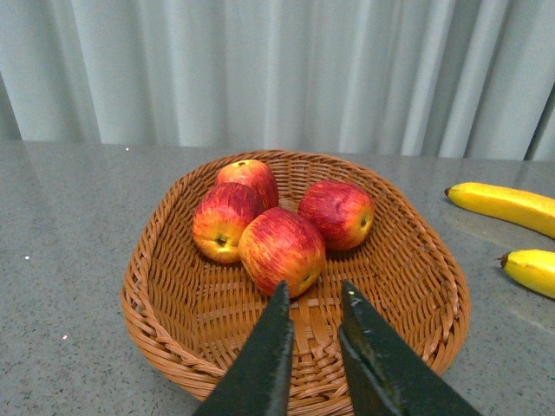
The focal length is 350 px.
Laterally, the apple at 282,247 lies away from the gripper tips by 5 millimetres to the left.
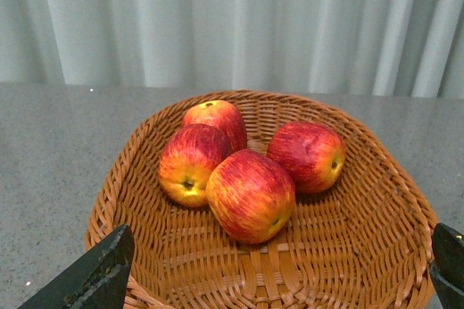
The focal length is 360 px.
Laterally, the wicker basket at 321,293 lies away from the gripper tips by 45 millimetres to the right.
